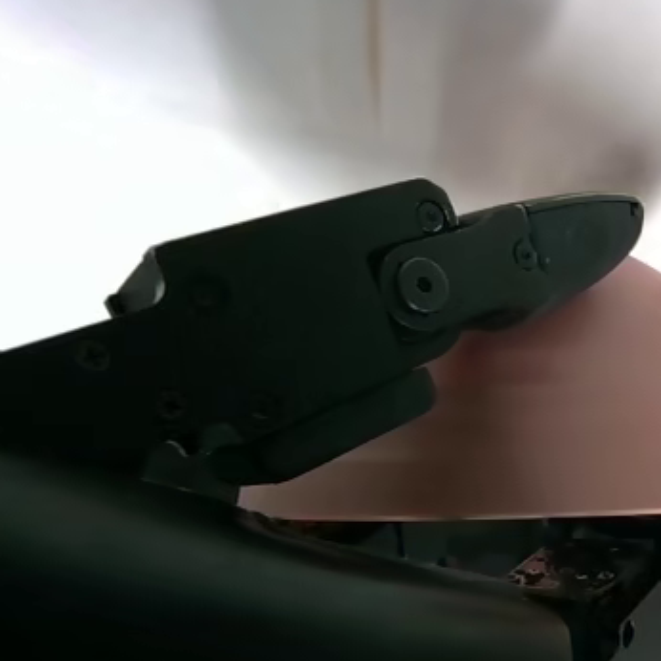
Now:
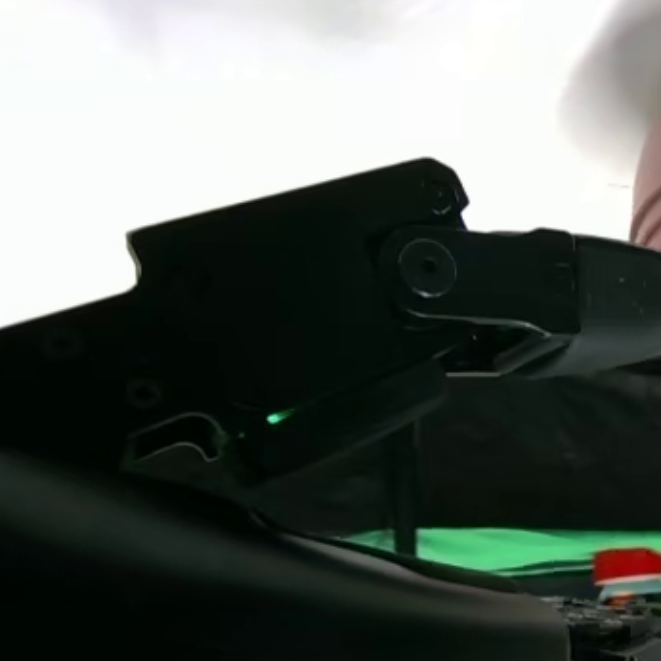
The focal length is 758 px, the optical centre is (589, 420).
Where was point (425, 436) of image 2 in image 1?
hidden
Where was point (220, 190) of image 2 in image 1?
hidden
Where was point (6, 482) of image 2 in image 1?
on the gripper
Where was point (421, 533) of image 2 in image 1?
hidden
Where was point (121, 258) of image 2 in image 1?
hidden
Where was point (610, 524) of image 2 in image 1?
out of view
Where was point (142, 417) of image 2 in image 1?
on the gripper
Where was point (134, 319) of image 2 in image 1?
on the gripper
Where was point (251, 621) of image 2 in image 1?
on the gripper
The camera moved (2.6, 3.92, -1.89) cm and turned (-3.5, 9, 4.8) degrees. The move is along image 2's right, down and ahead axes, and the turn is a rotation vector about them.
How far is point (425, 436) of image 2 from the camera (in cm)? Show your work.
In image 1: hidden, so can't triangulate
Depth by eye ≈ 88.3 cm
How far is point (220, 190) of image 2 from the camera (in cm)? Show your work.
In image 1: hidden, so can't triangulate
Depth by eye ≈ 31.3 cm
